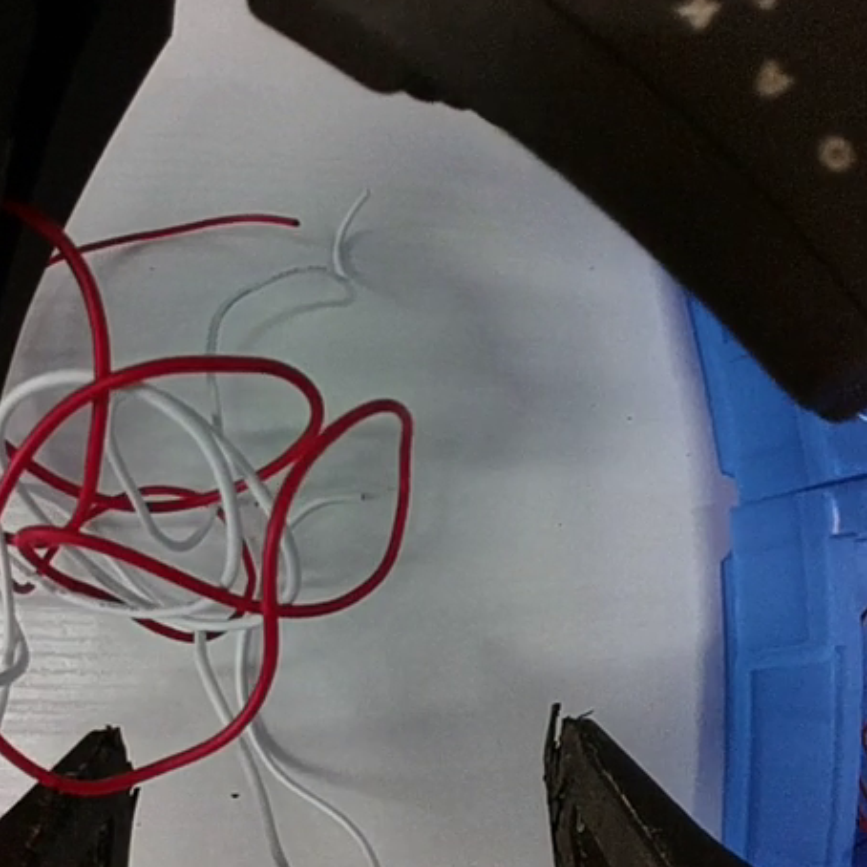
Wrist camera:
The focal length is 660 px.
On which side, left or right, of the fingers is the three-part blue bin at (848,516)?
A: left
B: right

B: right

In the wrist camera's image, what's the vertical gap between the three-part blue bin at (848,516) and the gripper's pointing direction? I need it in centimetres.

1.8 cm up

With 7.8 cm more along my pointing direction, would I still be short of the three-part blue bin at (848,516)?
A: Yes
B: No

B: No

